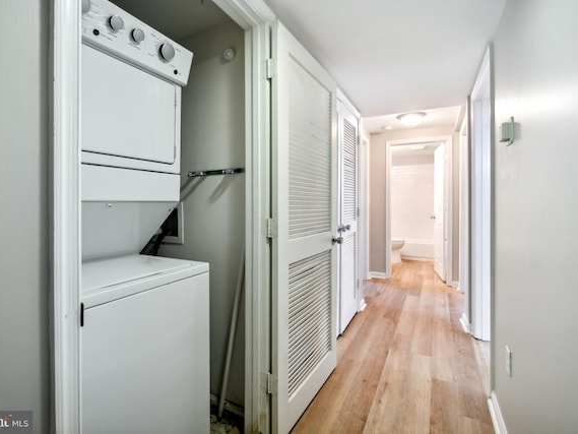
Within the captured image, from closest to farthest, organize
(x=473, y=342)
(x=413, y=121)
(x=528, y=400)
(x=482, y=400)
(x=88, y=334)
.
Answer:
(x=88, y=334) < (x=528, y=400) < (x=482, y=400) < (x=473, y=342) < (x=413, y=121)

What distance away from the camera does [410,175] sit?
20.8 ft

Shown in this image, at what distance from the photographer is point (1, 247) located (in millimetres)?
583

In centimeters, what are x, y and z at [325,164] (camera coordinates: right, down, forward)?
(25, -36, 201)

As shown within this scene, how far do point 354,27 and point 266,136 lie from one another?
81 cm

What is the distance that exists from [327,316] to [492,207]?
121 centimetres

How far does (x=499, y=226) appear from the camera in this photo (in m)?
1.58

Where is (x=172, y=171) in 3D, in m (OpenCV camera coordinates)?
(-0.54, -0.21, 1.38)

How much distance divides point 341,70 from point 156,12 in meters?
1.22

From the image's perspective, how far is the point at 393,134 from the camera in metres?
4.50

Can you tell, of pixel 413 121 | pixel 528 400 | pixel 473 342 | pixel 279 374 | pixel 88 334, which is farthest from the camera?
pixel 413 121

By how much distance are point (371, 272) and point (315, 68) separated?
142 inches

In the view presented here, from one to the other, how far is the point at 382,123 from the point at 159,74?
337 centimetres

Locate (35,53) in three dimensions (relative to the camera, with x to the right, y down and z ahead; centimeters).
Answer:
(-53, -34, 63)

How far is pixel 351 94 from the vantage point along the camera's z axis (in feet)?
8.62

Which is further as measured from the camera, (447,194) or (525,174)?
(447,194)

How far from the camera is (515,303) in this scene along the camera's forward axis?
1318mm

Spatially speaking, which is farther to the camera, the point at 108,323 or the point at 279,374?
the point at 279,374

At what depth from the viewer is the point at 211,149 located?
169 cm

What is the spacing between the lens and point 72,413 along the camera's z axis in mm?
686

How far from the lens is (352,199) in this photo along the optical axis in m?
3.11

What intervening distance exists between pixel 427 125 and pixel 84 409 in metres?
4.54

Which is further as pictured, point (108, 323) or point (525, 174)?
point (525, 174)
